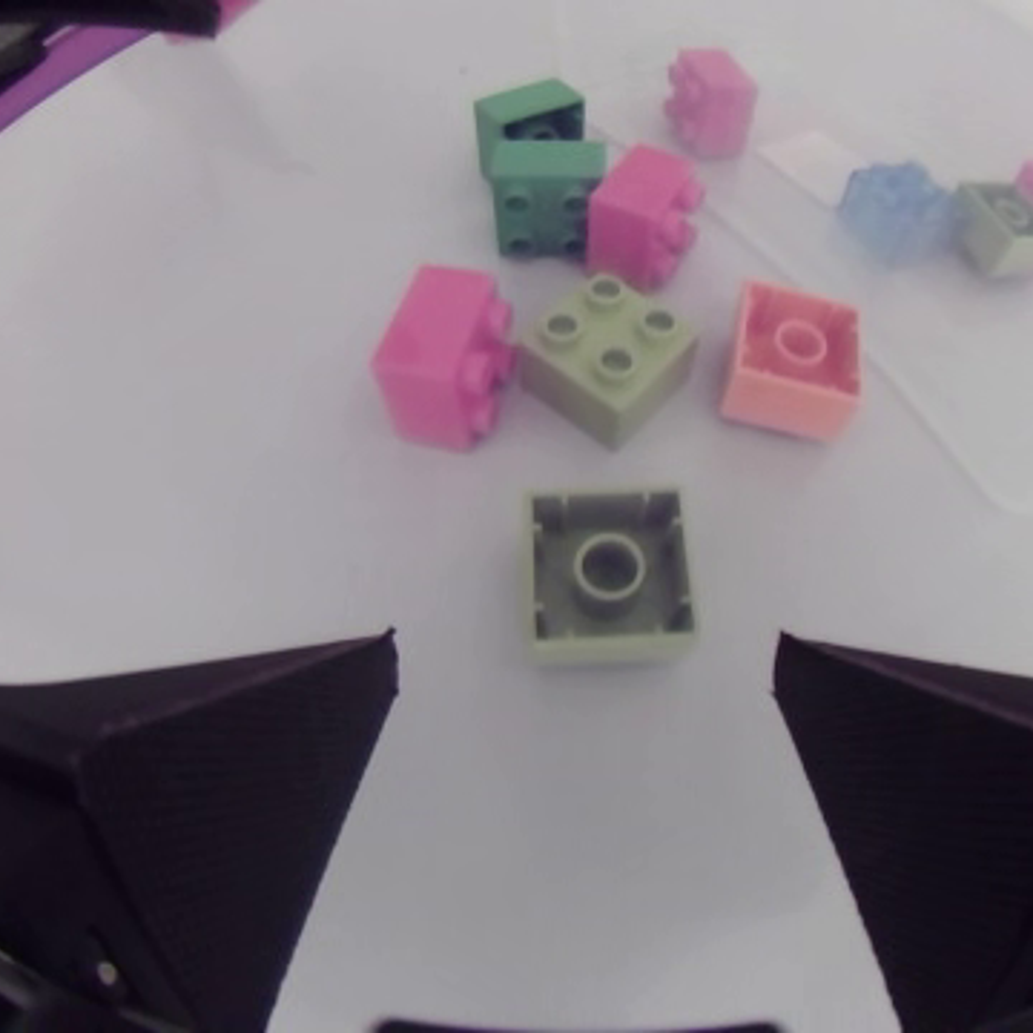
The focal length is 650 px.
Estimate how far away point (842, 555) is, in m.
0.148
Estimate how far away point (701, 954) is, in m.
0.105
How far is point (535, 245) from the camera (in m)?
0.186
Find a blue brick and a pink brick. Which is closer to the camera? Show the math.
Blue brick: at (896, 210), depth: about 18.1 cm
Pink brick: at (443, 360), depth: about 13.3 cm
Depths: 13.3 < 18.1
Answer: pink brick
